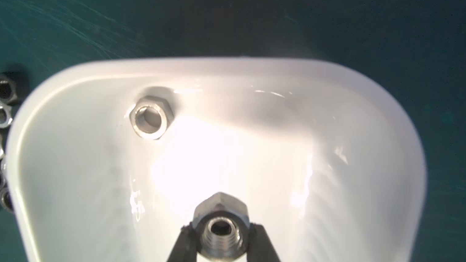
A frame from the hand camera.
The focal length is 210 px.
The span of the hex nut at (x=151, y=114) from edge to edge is 24 millimetres.
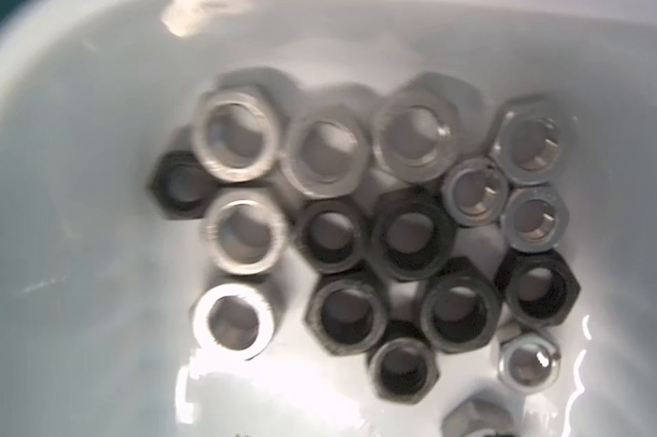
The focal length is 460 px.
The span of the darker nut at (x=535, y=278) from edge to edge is 21 millimetres.
